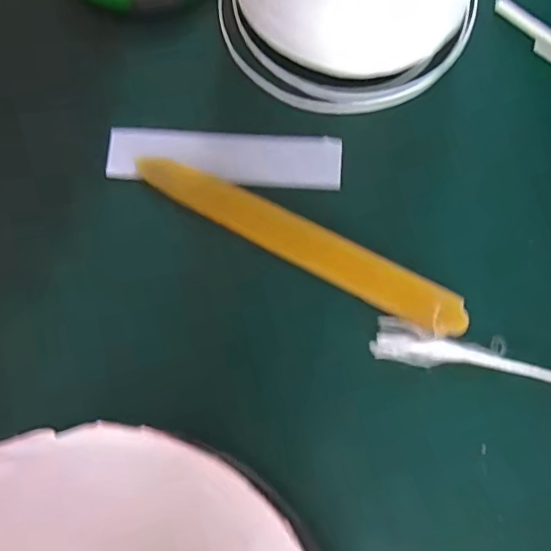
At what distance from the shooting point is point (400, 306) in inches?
8.94

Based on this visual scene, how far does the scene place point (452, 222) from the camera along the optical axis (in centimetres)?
25.1

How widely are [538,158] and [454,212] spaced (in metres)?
0.047

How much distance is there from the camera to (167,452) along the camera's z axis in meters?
0.214

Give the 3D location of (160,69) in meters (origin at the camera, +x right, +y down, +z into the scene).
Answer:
(-0.057, -0.102, 0.251)

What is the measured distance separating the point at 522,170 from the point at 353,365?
126mm

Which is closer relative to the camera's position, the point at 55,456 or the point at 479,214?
the point at 55,456

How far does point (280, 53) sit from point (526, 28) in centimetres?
12.2

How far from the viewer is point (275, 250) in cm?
23.6

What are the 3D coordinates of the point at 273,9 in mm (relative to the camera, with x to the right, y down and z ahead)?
(-1, -113, 212)

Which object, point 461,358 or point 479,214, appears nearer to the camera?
point 461,358

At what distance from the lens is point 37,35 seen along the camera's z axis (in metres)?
0.260

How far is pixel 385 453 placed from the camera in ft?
0.732

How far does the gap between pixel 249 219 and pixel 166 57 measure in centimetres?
9.4

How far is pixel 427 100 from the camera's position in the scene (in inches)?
9.61

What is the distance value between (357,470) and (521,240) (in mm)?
134

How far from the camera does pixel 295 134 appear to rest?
0.243m

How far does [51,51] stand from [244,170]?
0.118 m

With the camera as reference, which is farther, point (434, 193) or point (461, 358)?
point (434, 193)

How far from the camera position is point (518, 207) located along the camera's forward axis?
244mm

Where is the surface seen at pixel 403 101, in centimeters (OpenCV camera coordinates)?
(6.3, -8.6, 24.5)
